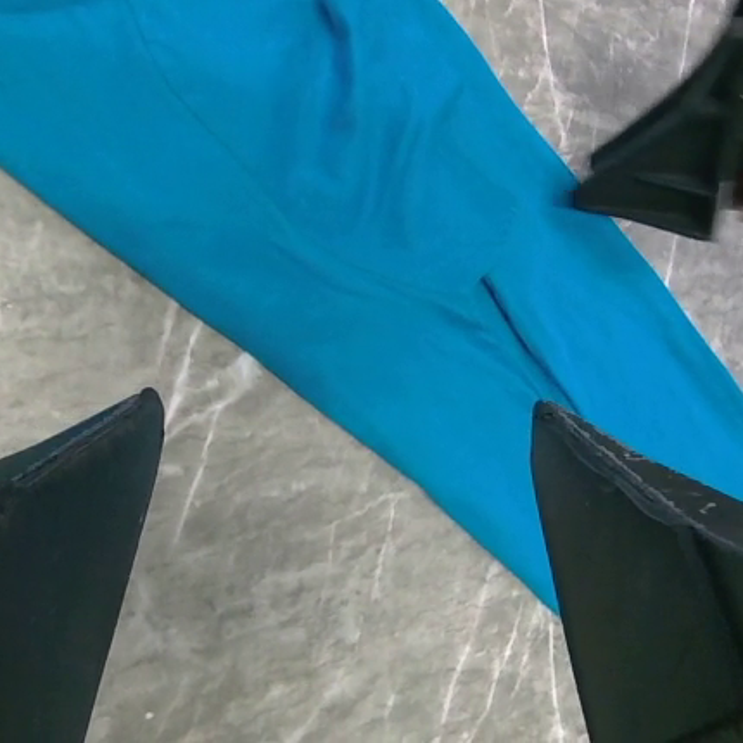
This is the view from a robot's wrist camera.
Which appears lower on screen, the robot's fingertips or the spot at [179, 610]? the spot at [179, 610]
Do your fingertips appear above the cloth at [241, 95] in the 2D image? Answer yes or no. no
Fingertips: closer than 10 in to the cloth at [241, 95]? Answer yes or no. yes
